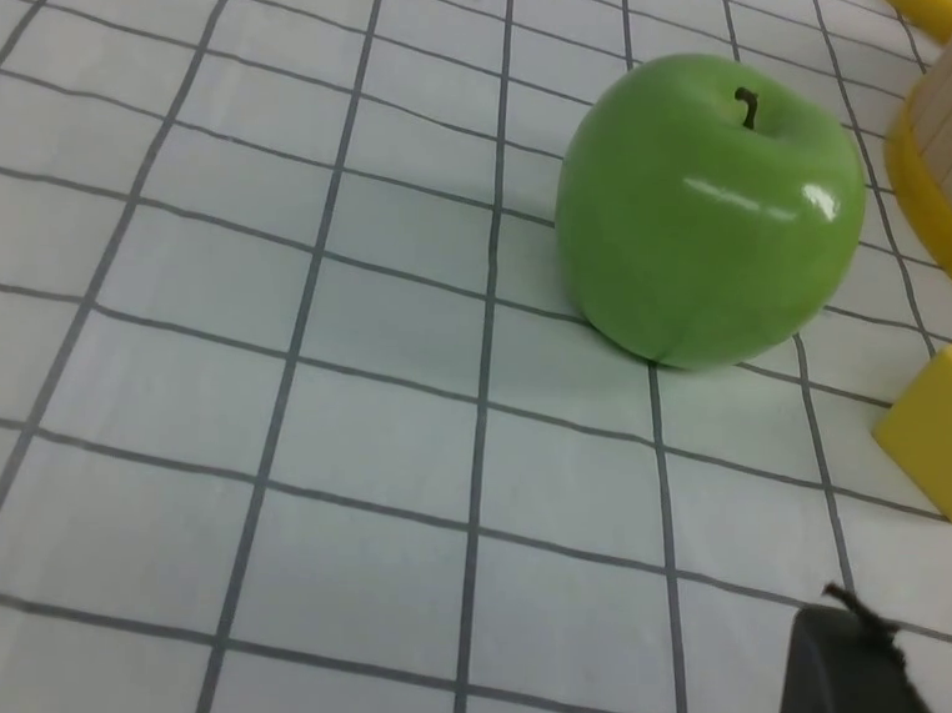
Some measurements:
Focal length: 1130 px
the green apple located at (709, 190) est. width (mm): 76
